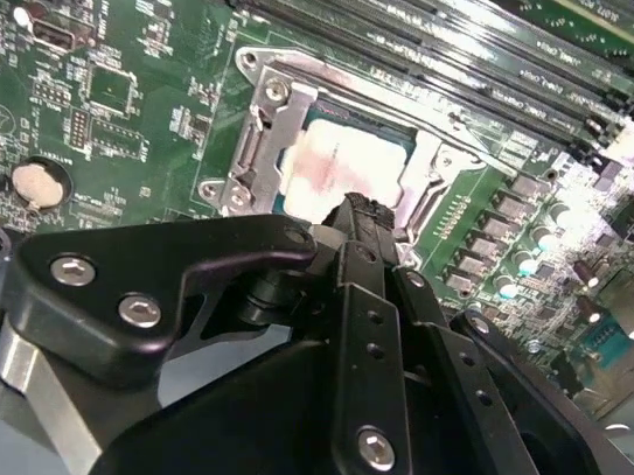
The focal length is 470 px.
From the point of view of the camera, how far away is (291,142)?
0.572 ft

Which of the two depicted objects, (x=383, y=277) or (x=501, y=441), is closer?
(x=501, y=441)

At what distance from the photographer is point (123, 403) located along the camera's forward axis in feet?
0.22

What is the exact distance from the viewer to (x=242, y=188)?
18.7 centimetres

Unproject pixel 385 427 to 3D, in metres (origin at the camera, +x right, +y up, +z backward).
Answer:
(0.010, -0.028, -0.066)

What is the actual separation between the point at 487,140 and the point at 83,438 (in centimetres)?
16.4

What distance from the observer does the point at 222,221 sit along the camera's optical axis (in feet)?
0.33

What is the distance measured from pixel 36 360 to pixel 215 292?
1.34 inches

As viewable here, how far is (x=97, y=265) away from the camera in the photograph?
7.4 centimetres

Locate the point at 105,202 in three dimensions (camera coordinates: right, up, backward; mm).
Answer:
(-91, 15, -201)

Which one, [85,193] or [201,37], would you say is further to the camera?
[85,193]

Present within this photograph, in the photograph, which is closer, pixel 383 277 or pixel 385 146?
pixel 383 277

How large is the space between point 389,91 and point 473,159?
4.4 cm

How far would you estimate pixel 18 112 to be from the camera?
18.2 cm

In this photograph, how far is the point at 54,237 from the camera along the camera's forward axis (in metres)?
0.07

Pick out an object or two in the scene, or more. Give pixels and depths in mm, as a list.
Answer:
- cpu cover (262, 130): 174 mm

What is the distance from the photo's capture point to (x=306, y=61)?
0.540 feet

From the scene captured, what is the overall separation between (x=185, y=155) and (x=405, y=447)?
6.02 inches
